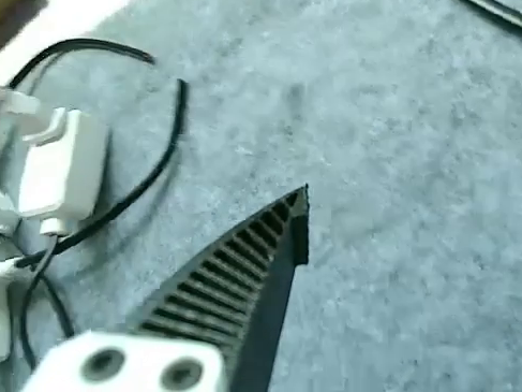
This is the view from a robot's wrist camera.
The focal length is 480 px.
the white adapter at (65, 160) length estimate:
5.5 cm.
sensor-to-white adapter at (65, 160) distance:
21.1 cm.
